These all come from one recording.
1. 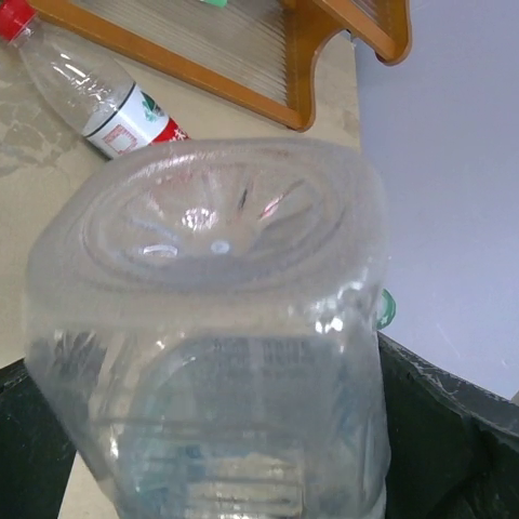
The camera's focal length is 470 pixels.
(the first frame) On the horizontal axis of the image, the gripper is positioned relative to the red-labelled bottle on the right.
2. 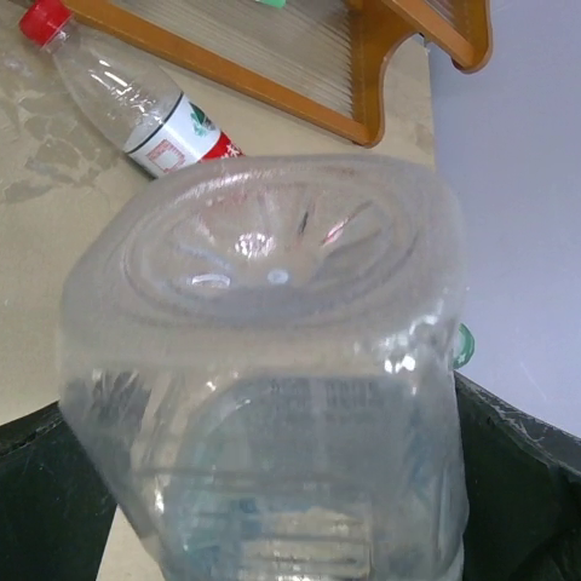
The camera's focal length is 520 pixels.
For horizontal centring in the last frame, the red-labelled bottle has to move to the right.
